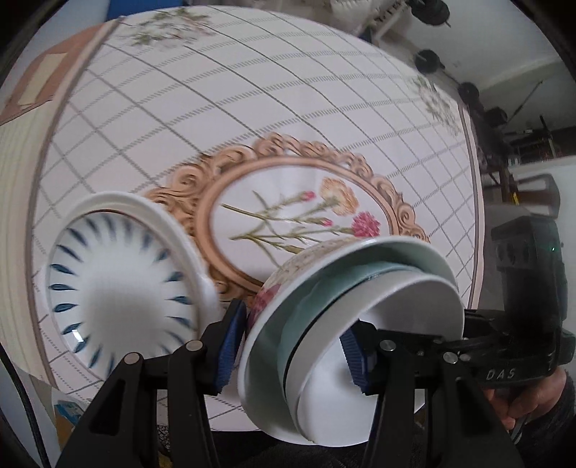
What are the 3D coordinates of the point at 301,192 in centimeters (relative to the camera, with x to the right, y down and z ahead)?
(1.3, -5.9, 24.5)

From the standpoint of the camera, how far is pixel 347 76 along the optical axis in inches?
10.50

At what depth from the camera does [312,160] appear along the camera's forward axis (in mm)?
249

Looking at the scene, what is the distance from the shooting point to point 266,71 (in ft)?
0.758

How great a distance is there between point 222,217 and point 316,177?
11.6 centimetres

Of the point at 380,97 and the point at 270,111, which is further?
the point at 380,97

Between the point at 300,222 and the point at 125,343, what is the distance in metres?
0.242

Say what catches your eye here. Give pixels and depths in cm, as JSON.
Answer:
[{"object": "rose-patterned bowl", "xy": [281, 284], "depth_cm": 9.9}, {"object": "blue-petal bowl", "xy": [119, 288], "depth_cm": 17.0}, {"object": "tablecloth", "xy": [251, 107], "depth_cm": 22.8}]

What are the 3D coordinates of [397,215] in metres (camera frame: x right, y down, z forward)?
(0.154, -0.042, 0.287)

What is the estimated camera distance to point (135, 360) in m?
0.062

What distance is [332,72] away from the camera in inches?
10.20

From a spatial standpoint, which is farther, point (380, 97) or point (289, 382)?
point (380, 97)

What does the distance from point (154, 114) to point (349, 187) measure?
26.0cm

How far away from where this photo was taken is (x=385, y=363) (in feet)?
0.230

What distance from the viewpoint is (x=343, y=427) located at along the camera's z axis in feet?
0.329

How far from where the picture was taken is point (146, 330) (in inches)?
6.99

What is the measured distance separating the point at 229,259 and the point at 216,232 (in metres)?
0.032

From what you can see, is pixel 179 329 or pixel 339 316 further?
pixel 179 329
